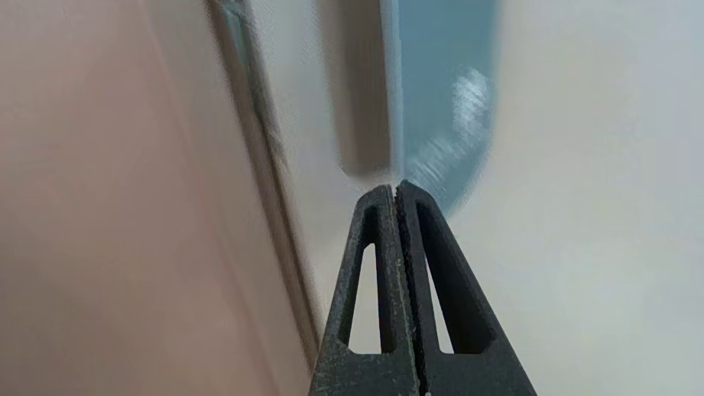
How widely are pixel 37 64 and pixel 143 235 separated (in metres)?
0.13

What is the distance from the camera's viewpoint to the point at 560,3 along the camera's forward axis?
312 mm

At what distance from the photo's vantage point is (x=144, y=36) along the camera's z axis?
0.899 ft

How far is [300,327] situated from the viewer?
457mm

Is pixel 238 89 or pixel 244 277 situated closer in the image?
pixel 238 89

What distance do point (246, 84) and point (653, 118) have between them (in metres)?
0.31

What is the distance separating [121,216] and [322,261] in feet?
0.46

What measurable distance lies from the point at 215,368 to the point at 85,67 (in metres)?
0.29

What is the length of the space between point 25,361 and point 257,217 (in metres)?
0.22

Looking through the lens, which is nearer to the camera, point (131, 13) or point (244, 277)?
point (131, 13)

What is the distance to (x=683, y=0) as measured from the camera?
0.34m

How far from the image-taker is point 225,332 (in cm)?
42.8

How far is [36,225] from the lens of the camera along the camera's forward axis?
0.32 m

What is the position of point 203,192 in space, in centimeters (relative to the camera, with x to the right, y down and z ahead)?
(-10.1, -0.4, 34.0)

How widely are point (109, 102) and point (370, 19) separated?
15.8 cm

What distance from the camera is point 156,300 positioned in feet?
1.27

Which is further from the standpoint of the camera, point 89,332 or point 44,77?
point 89,332

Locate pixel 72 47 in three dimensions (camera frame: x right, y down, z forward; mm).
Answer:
(-151, -81, 270)

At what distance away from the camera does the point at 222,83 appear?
0.30 metres

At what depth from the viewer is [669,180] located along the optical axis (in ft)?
1.45

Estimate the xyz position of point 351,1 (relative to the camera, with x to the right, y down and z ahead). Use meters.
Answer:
(0.000, -0.098, 0.253)
